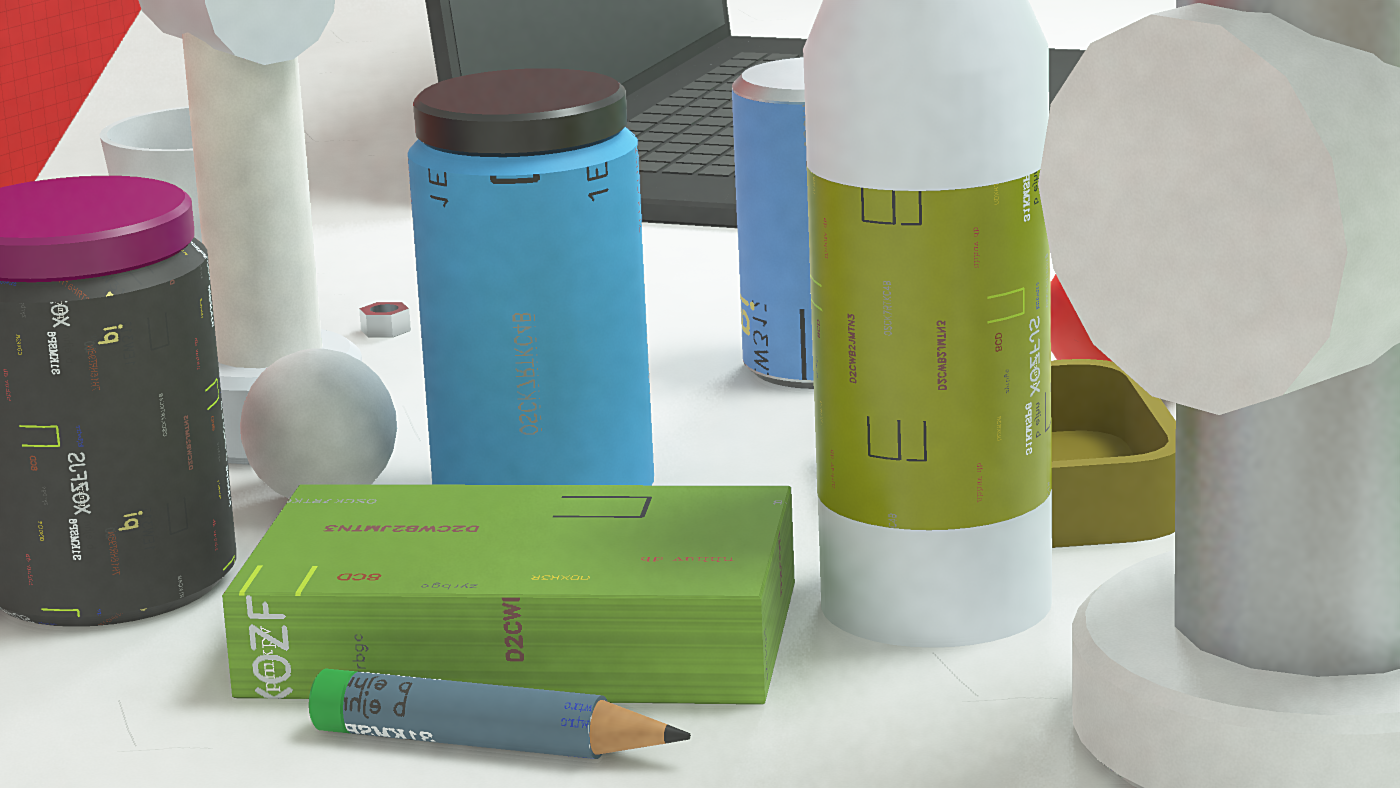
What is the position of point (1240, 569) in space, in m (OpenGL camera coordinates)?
(0.151, -0.049, -0.866)

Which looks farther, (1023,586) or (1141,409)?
(1141,409)

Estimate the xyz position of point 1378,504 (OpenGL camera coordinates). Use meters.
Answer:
(0.186, -0.030, -0.849)

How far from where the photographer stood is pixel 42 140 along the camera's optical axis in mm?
4407

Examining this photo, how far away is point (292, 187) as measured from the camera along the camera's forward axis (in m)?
1.16

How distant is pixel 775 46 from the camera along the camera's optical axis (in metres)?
1.79

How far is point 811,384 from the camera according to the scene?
4.033 feet

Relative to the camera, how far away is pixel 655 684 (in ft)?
3.11

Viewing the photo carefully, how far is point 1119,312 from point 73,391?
13.77 inches

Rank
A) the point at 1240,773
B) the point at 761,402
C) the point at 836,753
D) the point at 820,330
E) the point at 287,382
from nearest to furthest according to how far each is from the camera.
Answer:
the point at 1240,773 → the point at 836,753 → the point at 820,330 → the point at 287,382 → the point at 761,402

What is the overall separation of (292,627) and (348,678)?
0.111ft

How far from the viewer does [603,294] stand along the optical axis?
1072mm

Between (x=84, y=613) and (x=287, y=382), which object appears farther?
(x=287, y=382)

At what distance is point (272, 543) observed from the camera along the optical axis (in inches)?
39.17

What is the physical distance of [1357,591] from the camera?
85.7cm

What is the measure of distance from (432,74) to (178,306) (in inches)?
32.11

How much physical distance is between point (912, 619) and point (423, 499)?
17.0cm

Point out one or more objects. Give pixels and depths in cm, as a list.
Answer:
- nut [385, 319]: 131.9 cm
- marker [480, 715]: 91.5 cm
